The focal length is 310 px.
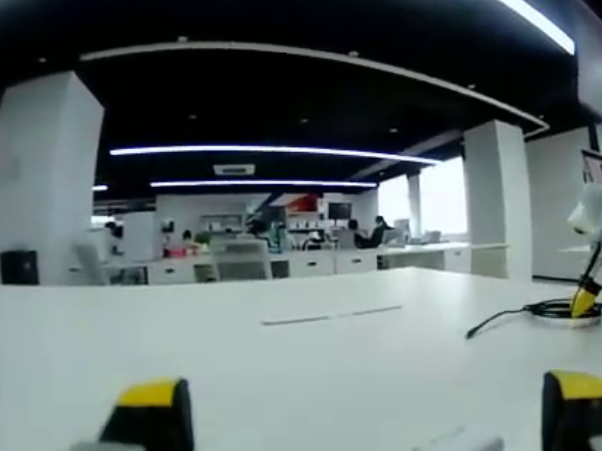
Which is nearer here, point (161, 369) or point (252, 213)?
point (161, 369)

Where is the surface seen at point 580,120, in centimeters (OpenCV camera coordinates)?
(450.6, -188.4, 328.8)

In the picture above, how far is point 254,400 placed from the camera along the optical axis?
26.3 centimetres

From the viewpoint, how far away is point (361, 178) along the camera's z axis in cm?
614.7

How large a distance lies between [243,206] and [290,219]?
97.0cm

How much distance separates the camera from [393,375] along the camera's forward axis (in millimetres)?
294

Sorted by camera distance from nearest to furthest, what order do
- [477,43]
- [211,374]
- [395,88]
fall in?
[211,374], [477,43], [395,88]

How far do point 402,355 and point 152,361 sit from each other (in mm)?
334

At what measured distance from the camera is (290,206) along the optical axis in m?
6.090

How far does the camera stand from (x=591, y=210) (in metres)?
0.292

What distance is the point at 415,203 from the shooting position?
19.105 feet

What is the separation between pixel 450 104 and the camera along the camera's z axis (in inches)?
145.66

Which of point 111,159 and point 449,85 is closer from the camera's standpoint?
point 449,85

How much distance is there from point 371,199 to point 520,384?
6.166 meters

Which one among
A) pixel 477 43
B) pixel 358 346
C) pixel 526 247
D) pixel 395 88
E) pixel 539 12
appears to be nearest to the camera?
pixel 358 346

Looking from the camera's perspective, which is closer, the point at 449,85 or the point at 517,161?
the point at 449,85

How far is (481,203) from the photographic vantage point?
4.173m

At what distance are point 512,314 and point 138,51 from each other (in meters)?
3.221

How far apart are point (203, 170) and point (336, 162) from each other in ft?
8.632

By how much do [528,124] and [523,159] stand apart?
698 millimetres

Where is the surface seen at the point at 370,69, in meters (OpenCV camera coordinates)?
(0.695, -1.742, 3.035)

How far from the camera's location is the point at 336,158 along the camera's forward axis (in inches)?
225.28

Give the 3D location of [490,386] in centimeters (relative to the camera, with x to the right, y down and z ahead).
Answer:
(17.7, 15.8, 22.7)
